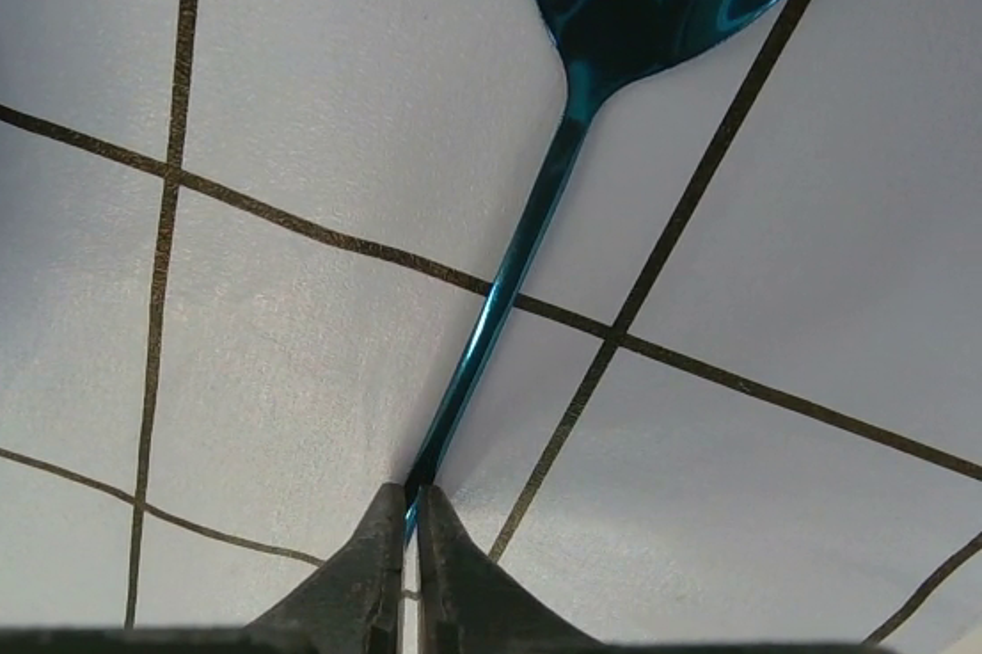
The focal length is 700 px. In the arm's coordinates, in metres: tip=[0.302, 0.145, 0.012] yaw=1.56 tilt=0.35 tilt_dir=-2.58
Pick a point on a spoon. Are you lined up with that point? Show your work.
Spoon: pixel (617, 36)
Where the gripper would land: (411, 491)
Offset right in the image ≈ 0.029 m
Offset up in the image ≈ 0.088 m
Image right, in the arm's axes = (cos(yaw), sin(yaw)) = (cos(1.56), sin(1.56)) = (0.011, 1.000)
Image up, in the arm's axes = (-sin(yaw), cos(yaw)) = (-1.000, 0.011)
Move = offset right × image right + offset up × image up = 0.029 × (0.011, 1.000) + 0.088 × (-1.000, 0.011) = (-0.088, 0.030) m
New position = tip + move = (0.302, 0.145) + (-0.088, 0.030) = (0.214, 0.175) m
Length of the move = √((-0.088)² + 0.030²) = 0.093 m
Lined up (within 0.02 m)? 0.093 ≥ 0.02, so no
